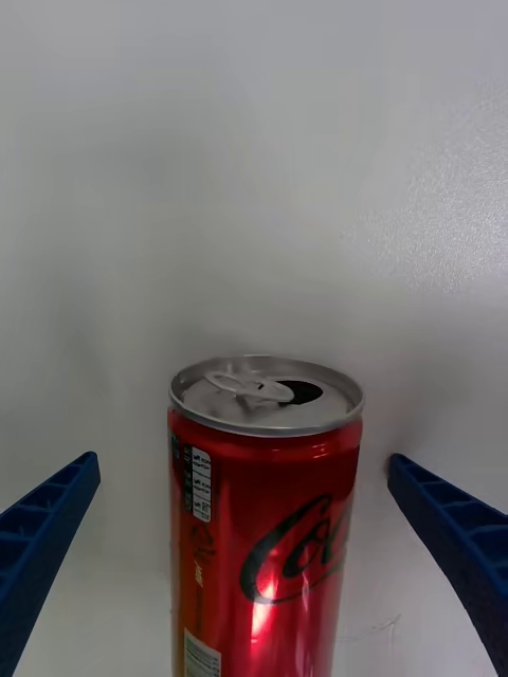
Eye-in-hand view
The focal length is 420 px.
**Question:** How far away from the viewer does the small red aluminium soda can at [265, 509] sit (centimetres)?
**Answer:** Approximately 9.3 centimetres.

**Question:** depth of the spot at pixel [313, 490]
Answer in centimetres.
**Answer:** Around 9.5 centimetres.

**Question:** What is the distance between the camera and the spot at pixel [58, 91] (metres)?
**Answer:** Close to 0.130 metres.

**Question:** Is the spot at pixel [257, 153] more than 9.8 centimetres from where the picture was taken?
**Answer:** yes

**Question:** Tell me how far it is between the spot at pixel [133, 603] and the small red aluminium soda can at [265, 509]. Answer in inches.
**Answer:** Roughly 5.0 inches.

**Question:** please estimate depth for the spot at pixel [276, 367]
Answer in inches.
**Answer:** It's about 5.3 inches away.

